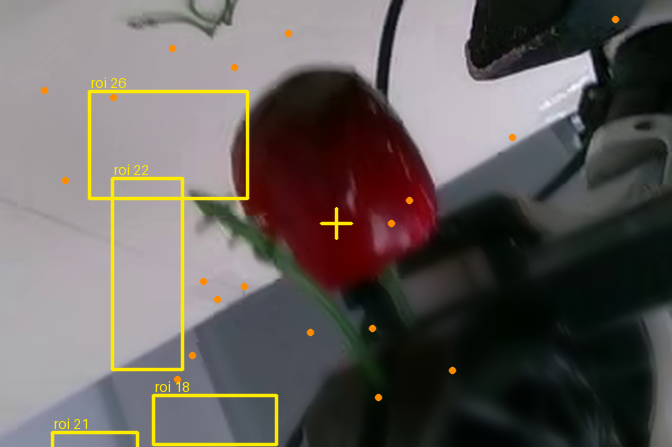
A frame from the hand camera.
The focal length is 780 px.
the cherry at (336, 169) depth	10.4 centimetres
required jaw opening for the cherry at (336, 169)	2.4 centimetres
